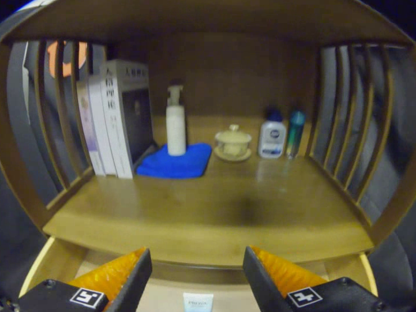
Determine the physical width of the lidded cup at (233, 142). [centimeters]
7.7

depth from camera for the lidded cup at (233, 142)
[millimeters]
388

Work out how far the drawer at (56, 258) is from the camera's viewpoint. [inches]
8.3

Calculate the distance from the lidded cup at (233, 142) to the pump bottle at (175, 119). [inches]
5.6

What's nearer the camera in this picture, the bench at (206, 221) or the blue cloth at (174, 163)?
bench

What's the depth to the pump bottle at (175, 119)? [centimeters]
40.2

